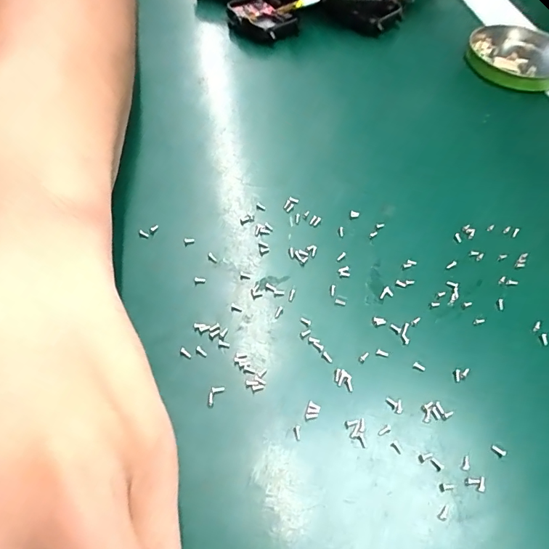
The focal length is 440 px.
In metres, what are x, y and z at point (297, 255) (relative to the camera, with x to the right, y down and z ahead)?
(0.010, -0.008, 0.194)

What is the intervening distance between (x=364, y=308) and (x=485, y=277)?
0.187ft

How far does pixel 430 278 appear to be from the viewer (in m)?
0.19

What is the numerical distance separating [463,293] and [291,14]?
22.3cm

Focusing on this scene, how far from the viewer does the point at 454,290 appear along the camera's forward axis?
0.18 metres

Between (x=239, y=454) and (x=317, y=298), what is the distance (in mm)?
69

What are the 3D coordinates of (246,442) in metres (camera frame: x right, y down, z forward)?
(-0.011, 0.067, 0.176)

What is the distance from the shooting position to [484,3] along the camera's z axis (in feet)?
1.55

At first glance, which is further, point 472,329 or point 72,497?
point 472,329

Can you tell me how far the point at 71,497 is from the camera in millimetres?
81

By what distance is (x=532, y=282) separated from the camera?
0.19m

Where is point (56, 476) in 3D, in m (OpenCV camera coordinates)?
(-0.039, 0.036, 0.080)

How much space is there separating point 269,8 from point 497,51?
160 mm

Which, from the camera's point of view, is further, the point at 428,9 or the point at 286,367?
the point at 428,9

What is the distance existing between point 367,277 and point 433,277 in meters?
0.03

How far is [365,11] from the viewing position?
0.30m

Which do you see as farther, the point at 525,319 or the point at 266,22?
the point at 266,22

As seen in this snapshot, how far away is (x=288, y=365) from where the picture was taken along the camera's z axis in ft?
0.56

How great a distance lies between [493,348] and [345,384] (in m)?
0.06

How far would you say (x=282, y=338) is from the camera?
0.17 m

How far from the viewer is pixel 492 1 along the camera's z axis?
470mm

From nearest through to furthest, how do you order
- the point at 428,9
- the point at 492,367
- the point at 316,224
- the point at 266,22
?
the point at 492,367 → the point at 316,224 → the point at 266,22 → the point at 428,9

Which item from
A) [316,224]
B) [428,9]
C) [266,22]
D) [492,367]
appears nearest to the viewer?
[492,367]
